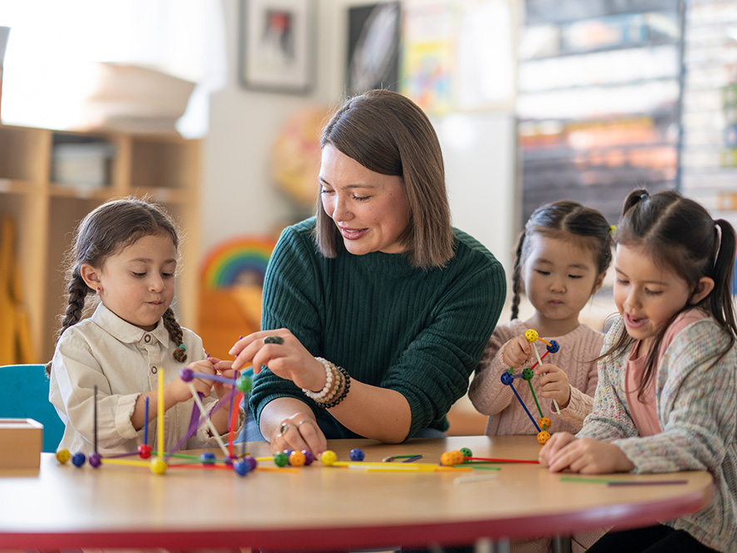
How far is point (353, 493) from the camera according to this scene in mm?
978

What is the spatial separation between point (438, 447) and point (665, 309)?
412 millimetres

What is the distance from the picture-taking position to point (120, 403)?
1.32 meters

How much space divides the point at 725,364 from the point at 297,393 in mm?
705

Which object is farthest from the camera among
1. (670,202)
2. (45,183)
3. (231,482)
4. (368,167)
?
(45,183)

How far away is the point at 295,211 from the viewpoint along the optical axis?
470 cm

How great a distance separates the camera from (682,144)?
3.63m

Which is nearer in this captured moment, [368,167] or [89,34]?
[368,167]

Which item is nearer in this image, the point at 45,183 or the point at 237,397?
the point at 237,397

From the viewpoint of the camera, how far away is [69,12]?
12.7 feet

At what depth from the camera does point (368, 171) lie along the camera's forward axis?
4.99 feet

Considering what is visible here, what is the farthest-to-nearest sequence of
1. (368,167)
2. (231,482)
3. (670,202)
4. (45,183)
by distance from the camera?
(45,183), (368,167), (670,202), (231,482)

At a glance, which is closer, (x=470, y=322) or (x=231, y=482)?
(x=231, y=482)

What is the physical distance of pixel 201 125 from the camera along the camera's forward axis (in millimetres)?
4461

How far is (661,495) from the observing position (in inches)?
38.0

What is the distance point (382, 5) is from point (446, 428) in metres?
3.36

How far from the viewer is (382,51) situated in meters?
4.68

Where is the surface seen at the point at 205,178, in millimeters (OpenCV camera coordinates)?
(-836, -500, 4437)

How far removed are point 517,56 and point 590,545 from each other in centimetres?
309

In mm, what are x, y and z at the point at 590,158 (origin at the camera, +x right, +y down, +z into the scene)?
(1020, -544, 3960)

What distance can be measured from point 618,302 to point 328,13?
3936 millimetres

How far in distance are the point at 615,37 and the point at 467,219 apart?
3.66 ft

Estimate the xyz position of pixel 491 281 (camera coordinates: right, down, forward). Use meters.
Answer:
(0.23, 0.01, 1.59)
